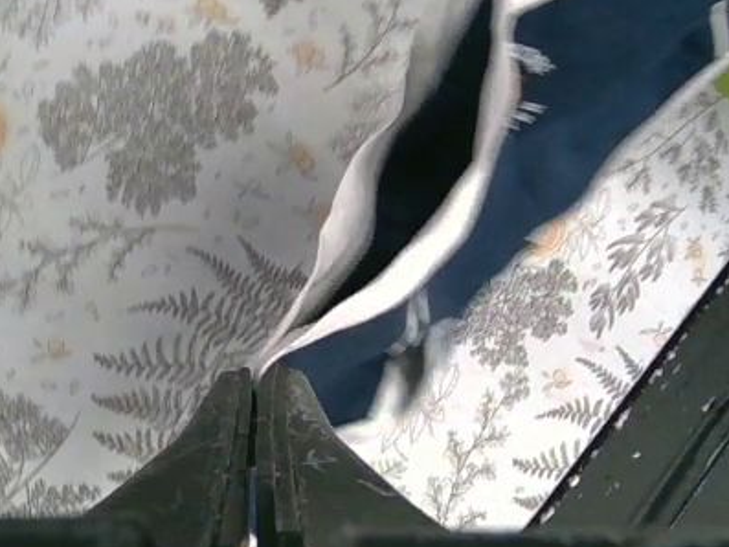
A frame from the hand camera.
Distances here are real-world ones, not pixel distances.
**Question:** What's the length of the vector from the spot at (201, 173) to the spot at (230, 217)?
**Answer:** 28 millimeters

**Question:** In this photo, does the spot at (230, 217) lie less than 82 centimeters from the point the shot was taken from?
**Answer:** yes

